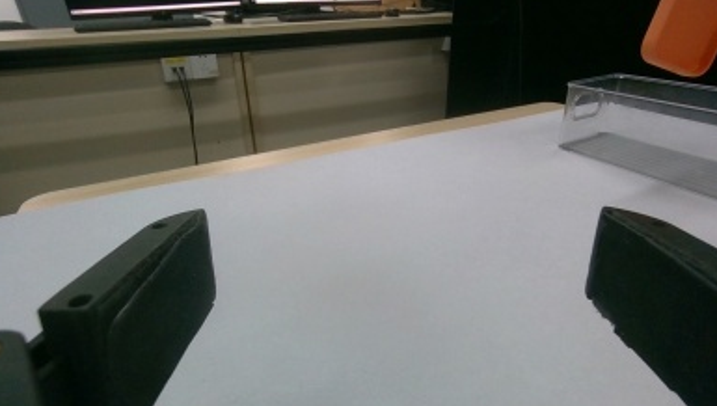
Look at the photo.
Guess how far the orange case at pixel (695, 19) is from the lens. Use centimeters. The orange case at pixel (695, 19) has a depth from the camera of 31.9 centimeters.
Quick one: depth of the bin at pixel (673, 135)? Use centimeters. The z-distance from the camera to the bin at pixel (673, 135) is 35.8 centimeters.
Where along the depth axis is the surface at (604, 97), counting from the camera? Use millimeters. Relative to the camera, the surface at (604, 97) sits at a depth of 403 millimeters.
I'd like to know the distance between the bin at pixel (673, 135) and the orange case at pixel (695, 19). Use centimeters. Measured in 3D, the distance from the bin at pixel (673, 135) to the orange case at pixel (695, 19) is 9.5 centimeters.
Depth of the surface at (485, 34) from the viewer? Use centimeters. The camera is separated from the surface at (485, 34) by 140.0 centimeters.
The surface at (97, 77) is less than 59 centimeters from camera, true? no
